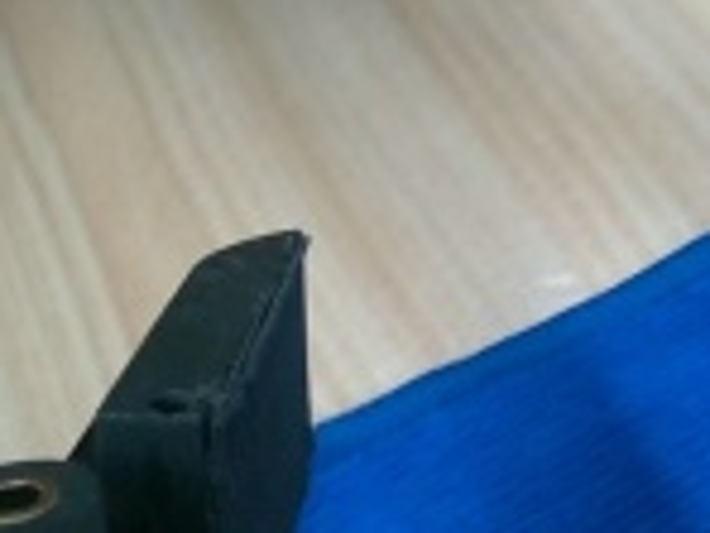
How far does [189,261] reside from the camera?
0.174m

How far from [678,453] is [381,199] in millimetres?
64

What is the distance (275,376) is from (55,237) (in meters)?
0.103

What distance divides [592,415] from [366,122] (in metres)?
0.067

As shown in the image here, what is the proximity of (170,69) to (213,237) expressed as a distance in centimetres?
3.9

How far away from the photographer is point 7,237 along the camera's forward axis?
183mm

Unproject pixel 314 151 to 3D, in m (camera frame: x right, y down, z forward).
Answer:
(-0.007, -0.020, 0.183)

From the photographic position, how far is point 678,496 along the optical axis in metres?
0.141

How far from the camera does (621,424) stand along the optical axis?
148 millimetres

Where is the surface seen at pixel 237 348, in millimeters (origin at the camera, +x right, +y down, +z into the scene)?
(-9, 6, 82)

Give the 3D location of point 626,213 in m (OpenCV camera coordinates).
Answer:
(0.044, -0.009, 0.167)

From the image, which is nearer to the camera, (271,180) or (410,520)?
(410,520)

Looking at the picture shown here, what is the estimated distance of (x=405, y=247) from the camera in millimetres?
170

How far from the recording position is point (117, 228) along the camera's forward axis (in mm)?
180

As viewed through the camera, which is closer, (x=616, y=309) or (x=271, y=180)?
(x=616, y=309)

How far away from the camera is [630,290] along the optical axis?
0.521 ft

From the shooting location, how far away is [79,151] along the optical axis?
190mm

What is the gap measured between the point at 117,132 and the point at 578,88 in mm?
82

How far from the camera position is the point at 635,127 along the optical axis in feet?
0.574

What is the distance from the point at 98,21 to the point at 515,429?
0.379ft

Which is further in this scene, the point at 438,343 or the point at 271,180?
the point at 271,180
